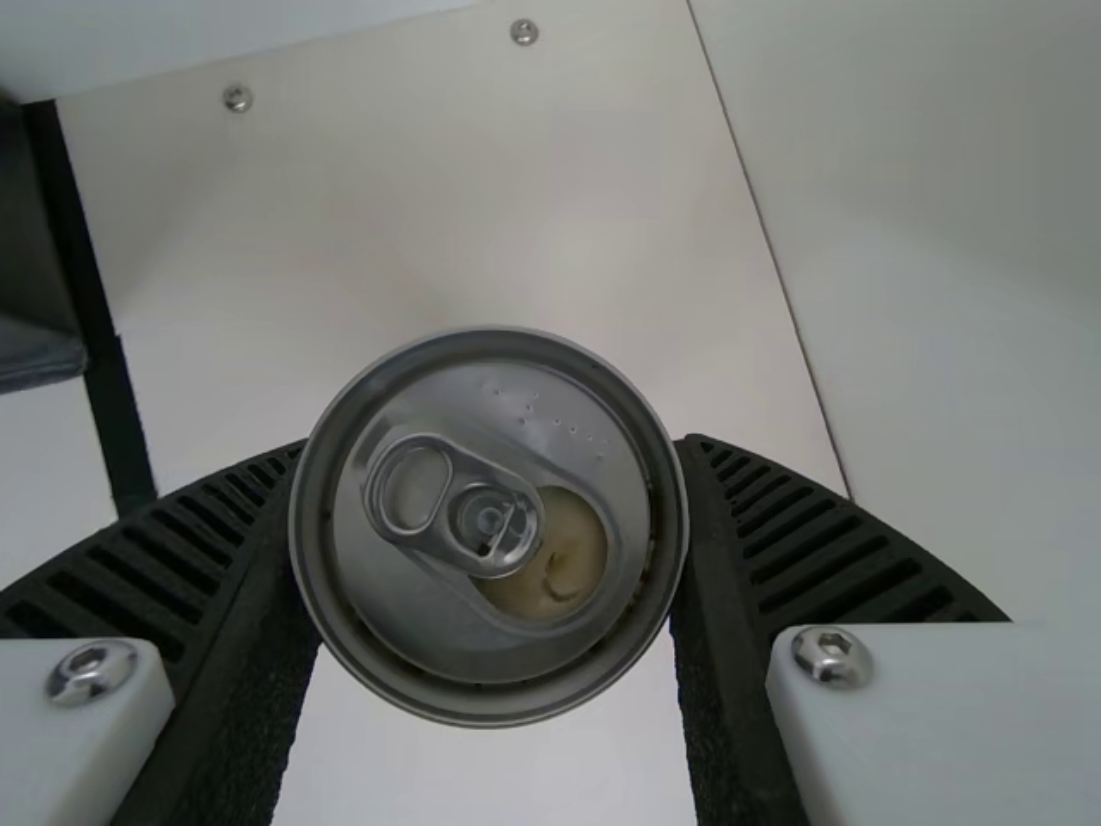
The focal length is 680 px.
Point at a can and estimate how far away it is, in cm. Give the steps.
Position in the image: (491, 508)
Endpoints: (289, 528), (687, 528)
Size in pixels = 687 - 289 = 398 px
Physical size ≈ 5.4 cm
Distance = focal length × physical size / size in pixels = 680 × 5.4 / 398 = 9.2 cm
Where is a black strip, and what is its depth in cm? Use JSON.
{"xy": [109, 388], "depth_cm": 29.5}
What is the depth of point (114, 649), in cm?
6.6
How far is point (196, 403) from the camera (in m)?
0.297
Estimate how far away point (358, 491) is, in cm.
9.4
